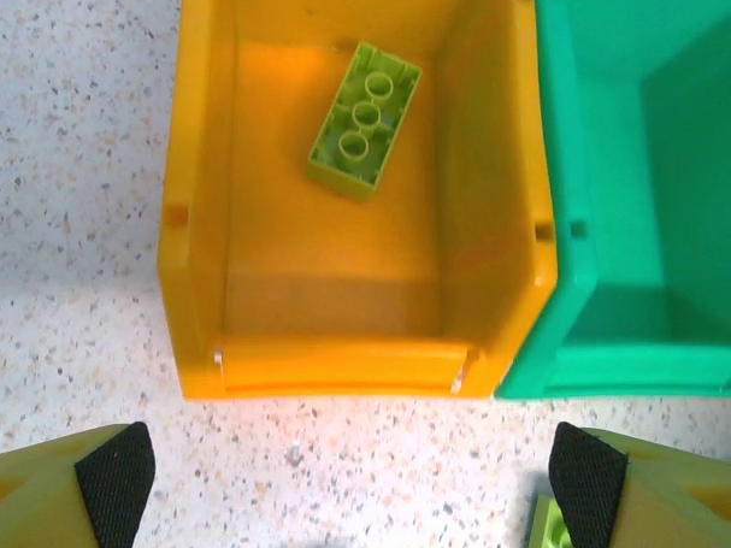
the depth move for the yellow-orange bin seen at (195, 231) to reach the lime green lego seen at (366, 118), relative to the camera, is farther
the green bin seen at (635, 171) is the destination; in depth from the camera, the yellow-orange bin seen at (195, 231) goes farther
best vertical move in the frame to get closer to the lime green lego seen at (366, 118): up
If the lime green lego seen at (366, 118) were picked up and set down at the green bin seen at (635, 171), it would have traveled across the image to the right.
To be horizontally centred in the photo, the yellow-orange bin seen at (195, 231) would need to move right.
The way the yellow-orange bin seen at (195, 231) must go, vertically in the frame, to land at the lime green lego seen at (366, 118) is up.
